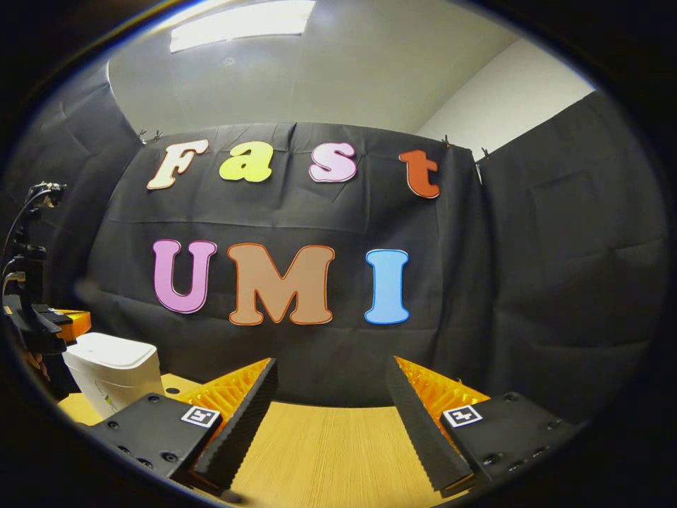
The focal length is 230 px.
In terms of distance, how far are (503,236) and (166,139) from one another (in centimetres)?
185.8

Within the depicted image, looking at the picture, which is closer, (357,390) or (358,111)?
(357,390)

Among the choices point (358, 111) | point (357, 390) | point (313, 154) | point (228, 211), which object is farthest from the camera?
point (358, 111)

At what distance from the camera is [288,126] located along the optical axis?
3.301ft

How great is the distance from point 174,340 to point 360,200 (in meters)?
0.945

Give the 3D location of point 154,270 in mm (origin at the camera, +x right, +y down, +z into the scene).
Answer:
(-739, 52, 713)

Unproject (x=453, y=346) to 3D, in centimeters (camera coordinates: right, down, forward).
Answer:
(43.3, 37.0, 71.7)

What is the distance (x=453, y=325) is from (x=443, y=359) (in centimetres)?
14.7

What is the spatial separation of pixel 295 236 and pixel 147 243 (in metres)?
0.651

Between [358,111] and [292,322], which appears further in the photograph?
[358,111]

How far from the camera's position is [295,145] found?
0.954 meters

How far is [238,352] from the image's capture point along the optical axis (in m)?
0.682

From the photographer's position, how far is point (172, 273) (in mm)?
720

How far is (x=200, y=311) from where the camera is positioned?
69.8 centimetres

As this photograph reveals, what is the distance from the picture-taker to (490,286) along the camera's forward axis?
2.632ft

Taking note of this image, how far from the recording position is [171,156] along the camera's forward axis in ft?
2.854

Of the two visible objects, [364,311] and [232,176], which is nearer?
[364,311]

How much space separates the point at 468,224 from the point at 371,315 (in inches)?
23.87

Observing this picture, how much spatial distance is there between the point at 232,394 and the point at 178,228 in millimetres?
923

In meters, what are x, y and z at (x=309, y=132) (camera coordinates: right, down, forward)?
(-0.132, -0.679, 0.993)

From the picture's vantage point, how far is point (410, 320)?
0.741 metres

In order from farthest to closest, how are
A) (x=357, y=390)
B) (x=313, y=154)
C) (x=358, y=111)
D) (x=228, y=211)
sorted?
(x=358, y=111)
(x=313, y=154)
(x=228, y=211)
(x=357, y=390)

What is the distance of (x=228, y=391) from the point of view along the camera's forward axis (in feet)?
0.288
